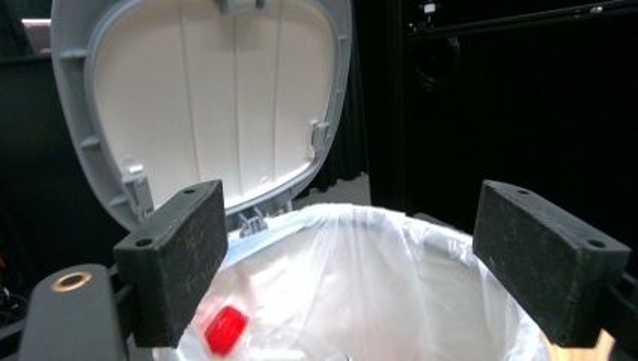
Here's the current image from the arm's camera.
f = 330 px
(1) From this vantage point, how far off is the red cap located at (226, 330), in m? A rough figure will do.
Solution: about 0.23 m
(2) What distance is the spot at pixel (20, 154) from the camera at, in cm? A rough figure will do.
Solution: about 125 cm
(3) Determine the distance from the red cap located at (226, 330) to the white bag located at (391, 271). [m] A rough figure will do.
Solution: about 0.14 m
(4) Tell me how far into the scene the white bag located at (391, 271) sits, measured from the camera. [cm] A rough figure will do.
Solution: about 28 cm
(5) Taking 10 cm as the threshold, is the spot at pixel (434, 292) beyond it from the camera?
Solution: yes
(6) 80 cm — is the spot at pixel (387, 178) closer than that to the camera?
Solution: no
